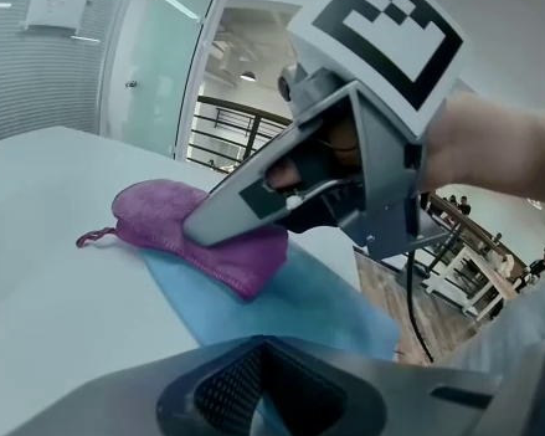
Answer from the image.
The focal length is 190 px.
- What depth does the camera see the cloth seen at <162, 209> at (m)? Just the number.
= 0.131
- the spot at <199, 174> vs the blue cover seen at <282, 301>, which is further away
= spot at <199, 174>
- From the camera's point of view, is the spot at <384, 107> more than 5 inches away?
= no
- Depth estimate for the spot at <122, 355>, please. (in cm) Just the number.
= 7.1
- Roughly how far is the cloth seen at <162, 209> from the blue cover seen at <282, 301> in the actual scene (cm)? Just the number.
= 12.0
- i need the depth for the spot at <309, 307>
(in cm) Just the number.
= 14.5
